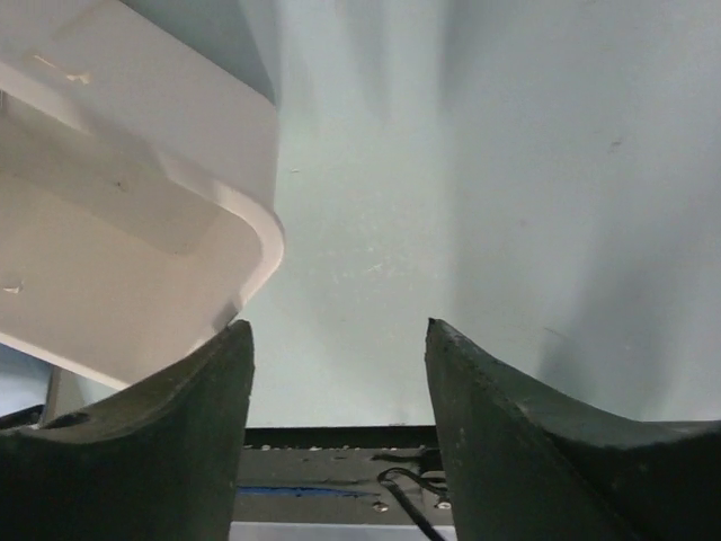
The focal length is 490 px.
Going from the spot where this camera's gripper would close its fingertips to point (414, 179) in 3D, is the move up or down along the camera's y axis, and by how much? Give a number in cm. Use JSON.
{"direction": "up", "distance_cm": 4.9}

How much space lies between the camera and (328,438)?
0.985 feet

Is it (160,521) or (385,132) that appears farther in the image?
(385,132)

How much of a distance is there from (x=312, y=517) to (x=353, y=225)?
28.9 centimetres

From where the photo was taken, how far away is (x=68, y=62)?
9.4 centimetres

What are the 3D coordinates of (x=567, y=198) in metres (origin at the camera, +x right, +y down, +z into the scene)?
(0.072, -0.025, 0.173)

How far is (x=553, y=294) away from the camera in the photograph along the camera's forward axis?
0.671ft

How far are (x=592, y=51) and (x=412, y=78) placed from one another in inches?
1.98

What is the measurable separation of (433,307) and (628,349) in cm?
9.4

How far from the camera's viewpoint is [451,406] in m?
0.104

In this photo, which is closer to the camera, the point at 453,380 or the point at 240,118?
the point at 453,380

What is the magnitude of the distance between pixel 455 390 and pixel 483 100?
93 millimetres

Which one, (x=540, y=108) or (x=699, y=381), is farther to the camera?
(x=699, y=381)

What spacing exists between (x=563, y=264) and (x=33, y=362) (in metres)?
0.266

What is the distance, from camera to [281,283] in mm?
209

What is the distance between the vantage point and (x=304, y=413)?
11.00 inches

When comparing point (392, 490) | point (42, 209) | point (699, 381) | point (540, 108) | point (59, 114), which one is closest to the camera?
point (59, 114)

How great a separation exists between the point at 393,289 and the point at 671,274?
0.358ft

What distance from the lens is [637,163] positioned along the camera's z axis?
0.531 feet

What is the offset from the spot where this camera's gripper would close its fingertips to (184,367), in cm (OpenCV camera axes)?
(-3.1, 0.3, -4.8)

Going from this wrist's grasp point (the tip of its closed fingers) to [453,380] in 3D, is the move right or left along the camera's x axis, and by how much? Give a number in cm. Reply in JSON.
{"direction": "right", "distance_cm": 2.6}

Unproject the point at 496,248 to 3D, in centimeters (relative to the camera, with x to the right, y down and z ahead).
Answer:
(5.2, -0.8, 18.9)

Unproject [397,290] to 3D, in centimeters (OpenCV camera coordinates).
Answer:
(1.5, 0.8, 20.8)

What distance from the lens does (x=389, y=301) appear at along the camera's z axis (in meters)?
0.213

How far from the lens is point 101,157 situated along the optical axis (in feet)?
0.547

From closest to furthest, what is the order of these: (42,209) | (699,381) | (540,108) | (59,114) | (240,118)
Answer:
(59,114) → (240,118) → (540,108) → (42,209) → (699,381)

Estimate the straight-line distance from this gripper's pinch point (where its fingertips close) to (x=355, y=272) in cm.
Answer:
5.5
